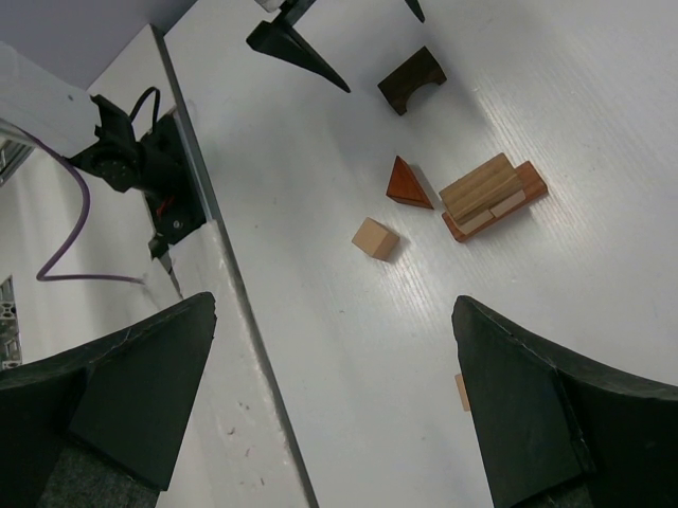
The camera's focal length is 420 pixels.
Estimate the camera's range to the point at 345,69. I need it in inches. 19.2 inches.
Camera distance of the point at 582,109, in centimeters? 35.9 centimeters.
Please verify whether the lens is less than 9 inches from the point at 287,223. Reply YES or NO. NO.
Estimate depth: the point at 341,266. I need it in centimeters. 45.1 centimeters.
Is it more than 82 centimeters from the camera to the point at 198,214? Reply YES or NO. NO.
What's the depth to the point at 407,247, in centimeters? 41.8 centimeters.
